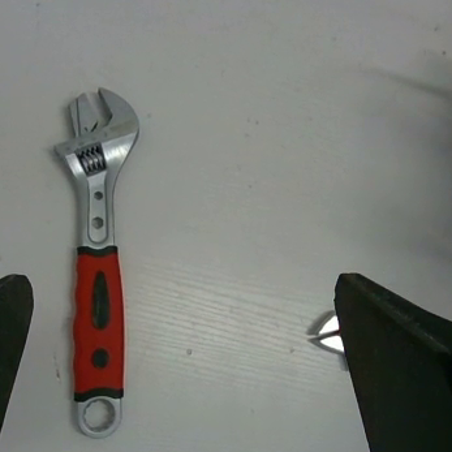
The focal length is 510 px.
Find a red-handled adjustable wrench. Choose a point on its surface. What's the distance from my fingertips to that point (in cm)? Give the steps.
Where the fingertips would meet: pixel (181, 284), depth ≈ 14.9 cm
Red-handled adjustable wrench: pixel (107, 130), depth ≈ 38.2 cm
Forward = object depth - fingertip depth = 38.2 - 14.9 = 23.3 cm
Right of the fingertips ≈ -6.5 cm
Down from the fingertips ≈ -9.0 cm
Straight-line distance = √(forward² + right² + down²) = √(23.3² + (-6.5)² + (-9.0)²) = 25.8 cm
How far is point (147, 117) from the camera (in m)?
0.410
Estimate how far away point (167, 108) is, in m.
0.416
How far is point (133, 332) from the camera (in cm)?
37.4
